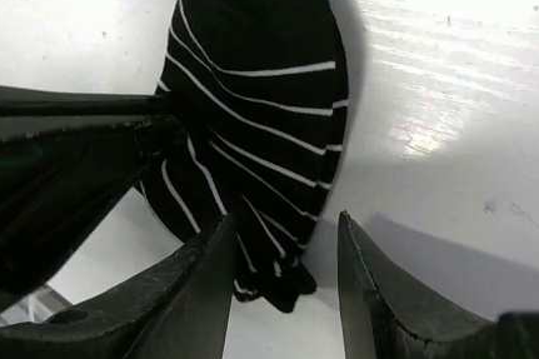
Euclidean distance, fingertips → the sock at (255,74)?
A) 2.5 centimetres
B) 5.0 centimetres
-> B
